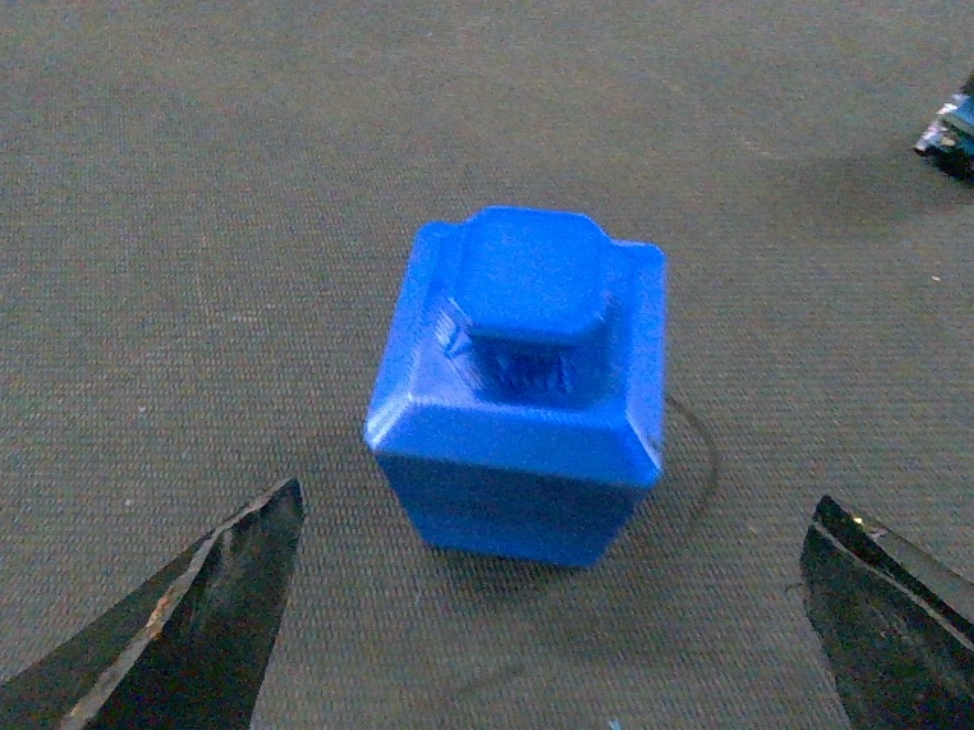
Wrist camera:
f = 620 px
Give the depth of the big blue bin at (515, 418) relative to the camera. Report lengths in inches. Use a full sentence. The big blue bin at (515, 418) lies at roughly 3.7 in from the camera.
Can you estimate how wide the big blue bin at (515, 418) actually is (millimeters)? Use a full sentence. For the big blue bin at (515, 418), the width is 46 mm.
